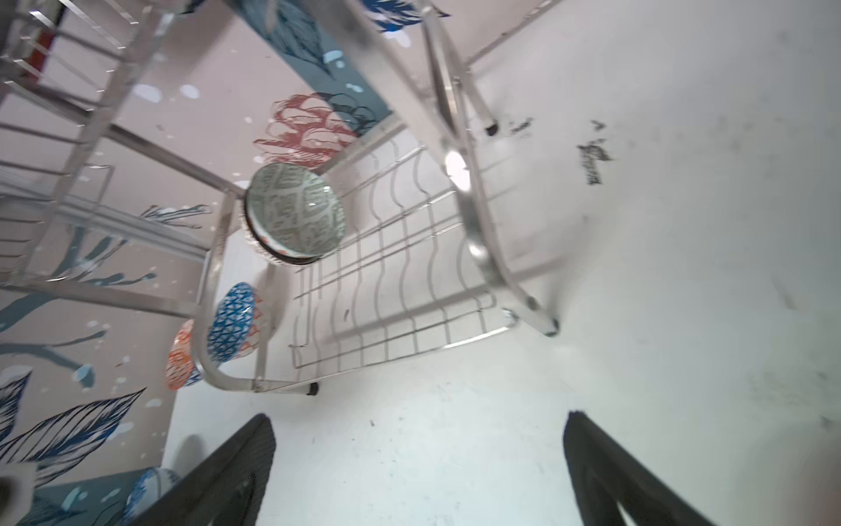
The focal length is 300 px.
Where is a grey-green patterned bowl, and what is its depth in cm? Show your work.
Pixel: (295, 214)
Edges: (253, 242), (329, 186)
Size in pixels = √((329 − 253)² + (242 − 186)²) = 94 px
Real size ≈ 12.1 cm
Depth = focal length × real size ÷ size in pixels = 300 × 12.1 ÷ 94 = 38.6 cm
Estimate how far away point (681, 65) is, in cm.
26.5
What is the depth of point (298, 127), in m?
0.53
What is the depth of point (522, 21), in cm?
39.2
